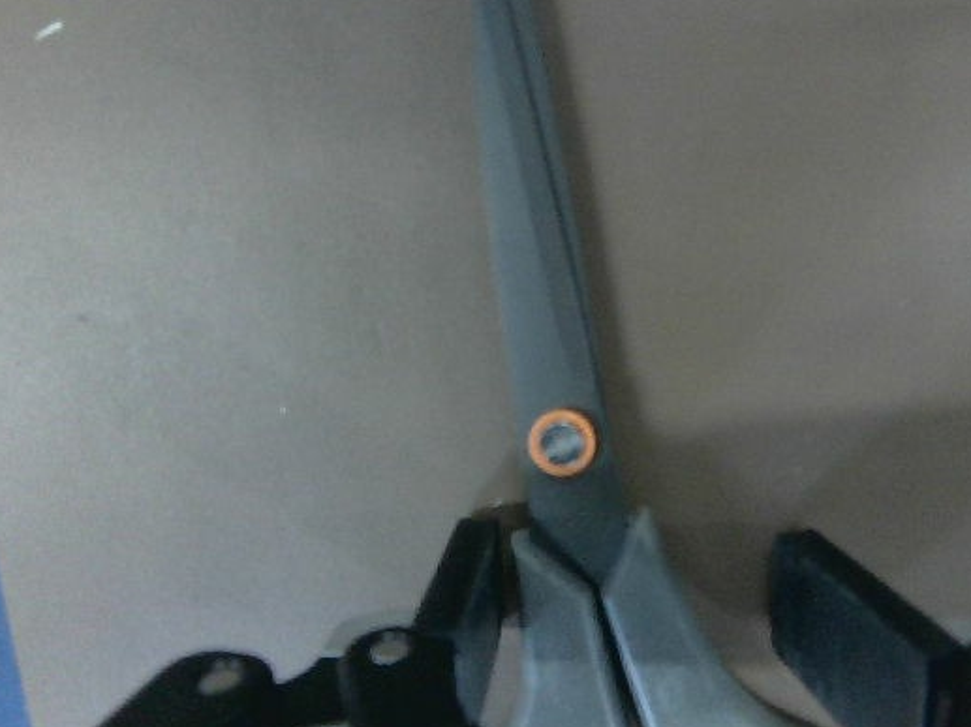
Question: What left/right and up/down correction puts the scissors at (545, 339) dead ahead of the jaws (cm)? No need to be exact. Use signs: + is left and up.
Answer: [2, 6]

Question: Camera distance of the scissors at (545, 339) (cm)? No need to be exact.
Answer: 14

